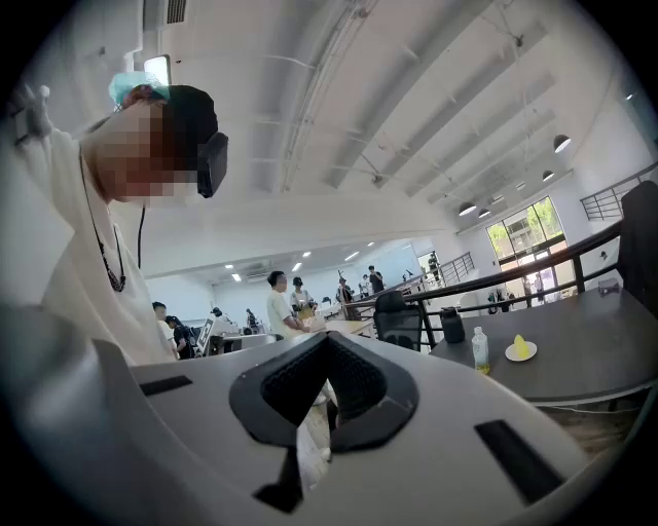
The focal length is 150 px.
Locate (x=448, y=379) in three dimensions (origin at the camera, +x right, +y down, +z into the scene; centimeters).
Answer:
(5.3, 5.2, 4.9)

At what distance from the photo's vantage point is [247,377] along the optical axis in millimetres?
60

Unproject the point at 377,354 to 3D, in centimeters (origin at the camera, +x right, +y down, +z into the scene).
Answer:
(2.7, 5.3, 7.9)

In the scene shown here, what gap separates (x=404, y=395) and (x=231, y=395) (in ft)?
0.236

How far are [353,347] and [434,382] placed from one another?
0.163 feet

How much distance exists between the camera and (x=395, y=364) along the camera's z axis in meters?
0.068

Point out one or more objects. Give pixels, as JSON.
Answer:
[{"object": "clear bottle", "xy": [479, 350]}, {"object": "dark table", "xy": [590, 354]}, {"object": "small white plate", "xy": [532, 351]}, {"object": "black container", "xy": [452, 325]}]

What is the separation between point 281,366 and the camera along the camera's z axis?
71 millimetres

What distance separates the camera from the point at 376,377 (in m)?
0.066

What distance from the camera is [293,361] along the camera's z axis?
7.8cm

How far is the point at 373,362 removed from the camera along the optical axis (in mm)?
73

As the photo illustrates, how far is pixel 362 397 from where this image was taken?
0.071 metres

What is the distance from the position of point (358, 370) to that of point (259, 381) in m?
0.053

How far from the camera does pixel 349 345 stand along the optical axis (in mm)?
92
